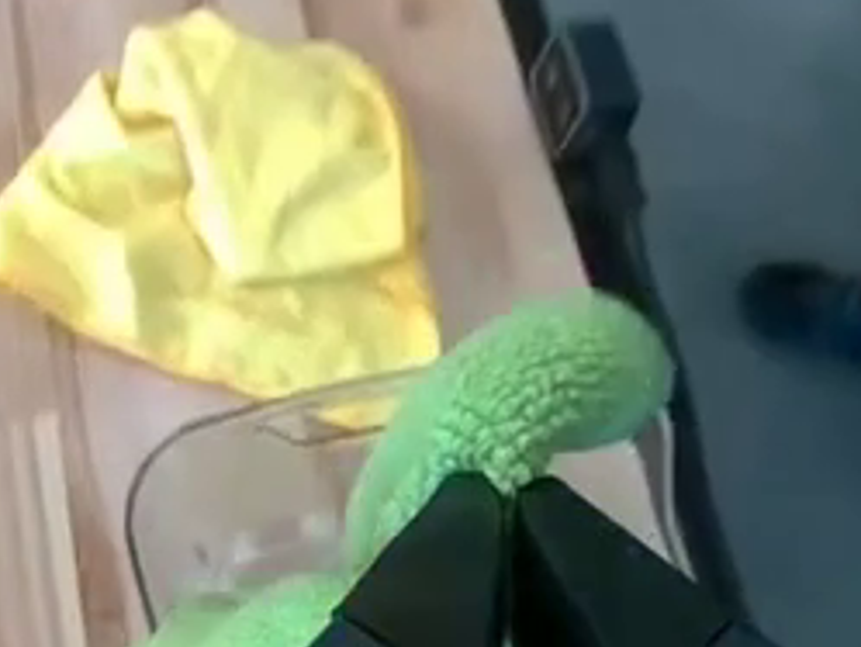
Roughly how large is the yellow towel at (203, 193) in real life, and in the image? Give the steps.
Physical size: about 16.6 cm
Opposite edges: (42, 142), (421, 262)
Size in the image = sqrt((421 - 42)^2 + (262 - 142)^2) = 398 px
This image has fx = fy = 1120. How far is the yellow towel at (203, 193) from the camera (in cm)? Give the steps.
Distance = focal length * physical size / size in the image = 1120 * 16.6 / 398 = 46.7 cm
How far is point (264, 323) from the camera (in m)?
0.46
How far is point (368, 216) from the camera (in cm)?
46.3
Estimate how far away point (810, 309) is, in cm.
151.2
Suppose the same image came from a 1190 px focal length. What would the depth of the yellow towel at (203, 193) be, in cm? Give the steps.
Distance = focal length * physical size / size in the image = 1190 * 16.6 / 398 = 49.6 cm
